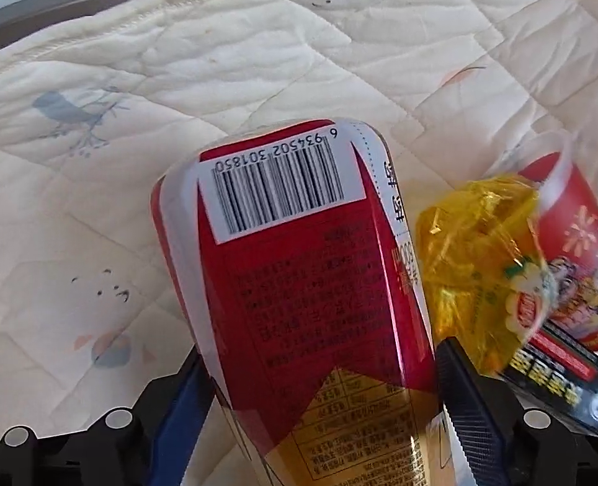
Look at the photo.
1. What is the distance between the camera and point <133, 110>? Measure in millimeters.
It's about 168 millimeters away.
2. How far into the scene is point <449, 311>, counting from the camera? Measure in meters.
It's about 0.155 meters away.
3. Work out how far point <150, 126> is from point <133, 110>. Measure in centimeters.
Approximately 1.2 centimeters.
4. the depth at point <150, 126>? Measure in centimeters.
17.6 centimeters from the camera.
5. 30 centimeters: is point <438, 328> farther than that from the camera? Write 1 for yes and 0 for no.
0
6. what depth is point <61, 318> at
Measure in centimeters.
It's about 16.4 centimeters away.
